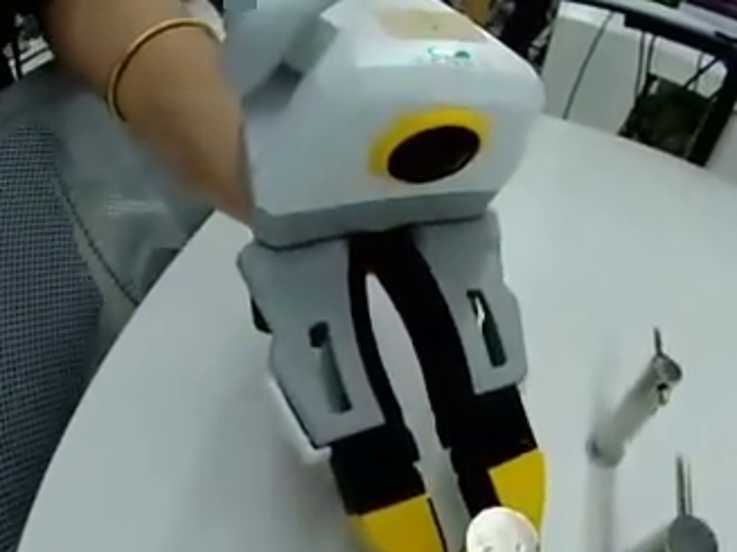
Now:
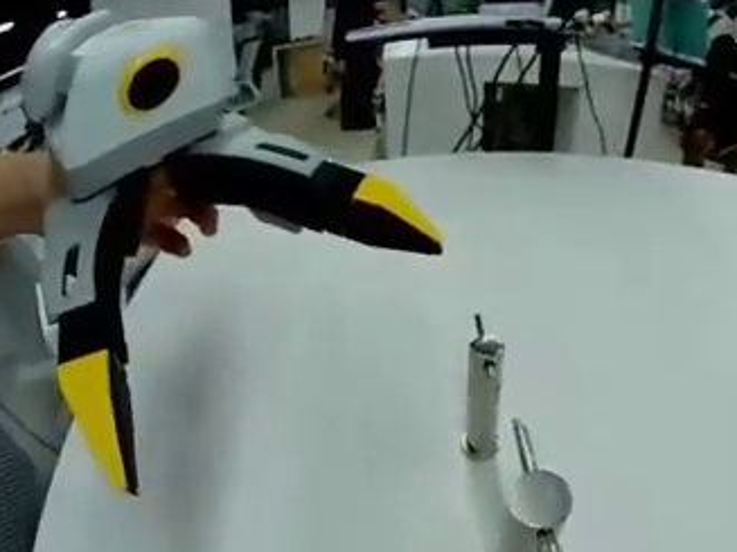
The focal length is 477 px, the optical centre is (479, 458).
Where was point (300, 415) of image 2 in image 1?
hidden
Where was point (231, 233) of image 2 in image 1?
hidden
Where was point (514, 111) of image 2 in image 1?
[670, 112]
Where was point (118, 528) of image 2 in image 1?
[196, 405]
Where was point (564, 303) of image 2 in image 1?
[705, 335]
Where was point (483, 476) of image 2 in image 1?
[598, 482]
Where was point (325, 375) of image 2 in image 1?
hidden
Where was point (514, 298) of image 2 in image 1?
[662, 312]
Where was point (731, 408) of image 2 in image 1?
out of view
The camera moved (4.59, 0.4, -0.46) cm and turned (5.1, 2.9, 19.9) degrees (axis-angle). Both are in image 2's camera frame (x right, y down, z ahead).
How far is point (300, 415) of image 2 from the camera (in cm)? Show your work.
Match in image 1: hidden, so can't triangulate
Depth ≈ 23.7 cm
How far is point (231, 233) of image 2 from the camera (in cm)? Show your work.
Match in image 1: hidden, so can't triangulate
Depth ≈ 36.5 cm
